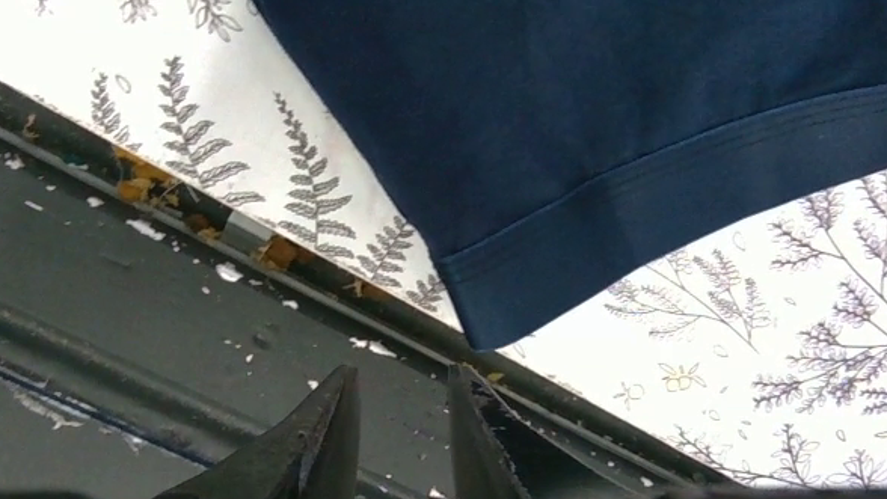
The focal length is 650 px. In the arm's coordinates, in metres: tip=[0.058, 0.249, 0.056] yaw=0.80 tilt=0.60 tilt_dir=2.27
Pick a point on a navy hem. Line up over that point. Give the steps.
Navy hem: pixel (697, 193)
Spot straight below the gripper: (393, 313)
Error right in the picture ≈ 0.091 m
Error up in the picture ≈ 0.035 m
Picture right, in the arm's axes = (cos(yaw), sin(yaw)) = (cos(0.80), sin(0.80)) = (0.697, 0.717)
Picture up, in the arm's axes = (-sin(yaw), cos(yaw)) = (-0.717, 0.697)
Move = error right × picture right + error up × picture up = 0.091 × (0.697, 0.717) + 0.035 × (-0.717, 0.697) = (0.038, 0.090) m
New position = tip + move = (0.058, 0.249) + (0.038, 0.090) = (0.096, 0.339) m
Length of the move = √(0.038² + 0.090²) = 0.098 m
Lined up already (within 0.02 m)? 0.098 ≥ 0.02, so no
